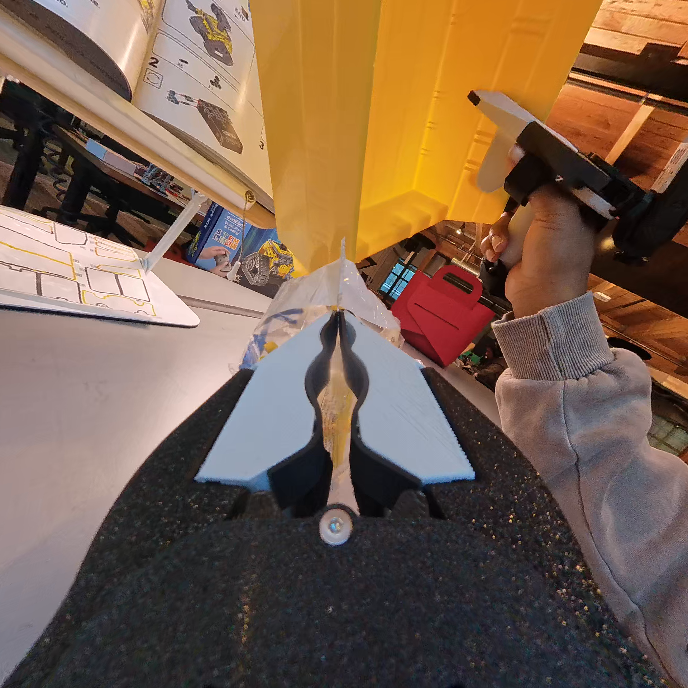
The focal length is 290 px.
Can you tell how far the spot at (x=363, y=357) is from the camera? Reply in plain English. The range from the camera to the spot at (x=363, y=357) is 0.102 metres.
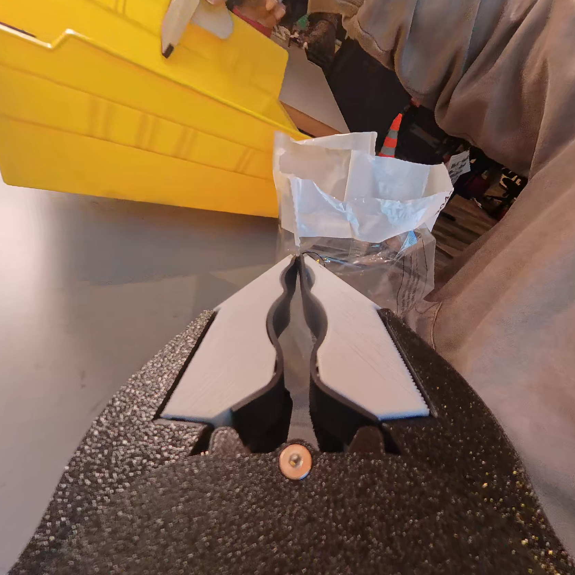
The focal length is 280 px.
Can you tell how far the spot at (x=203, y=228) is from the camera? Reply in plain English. The range from the camera to the spot at (x=203, y=228) is 0.310 metres.
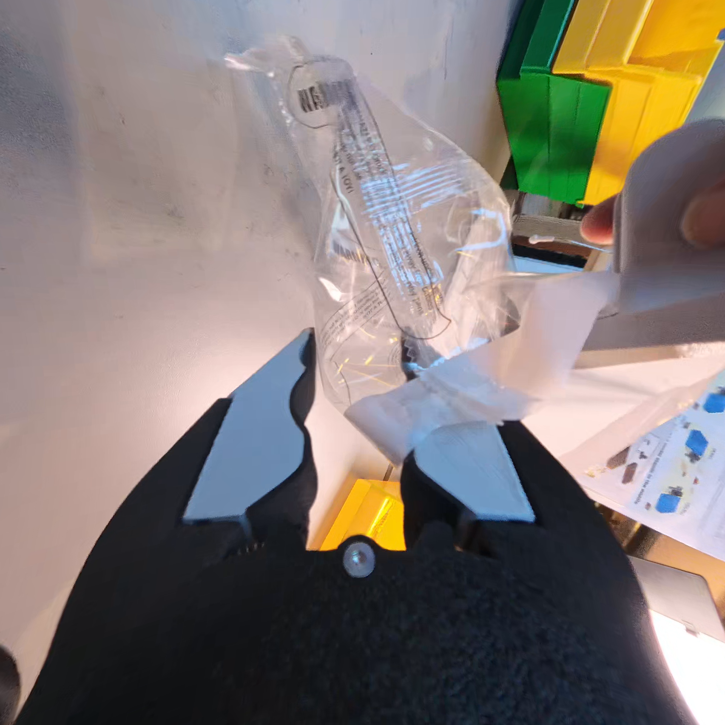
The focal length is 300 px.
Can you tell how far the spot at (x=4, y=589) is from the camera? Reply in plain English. The range from the camera to the spot at (x=4, y=589) is 0.121 metres.
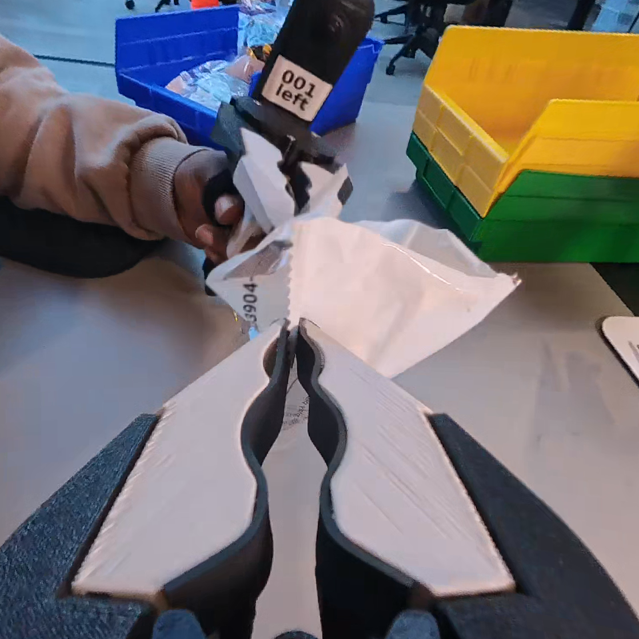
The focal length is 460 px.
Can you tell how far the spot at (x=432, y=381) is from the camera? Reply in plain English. The range from the camera to the spot at (x=432, y=381) is 0.355 metres.
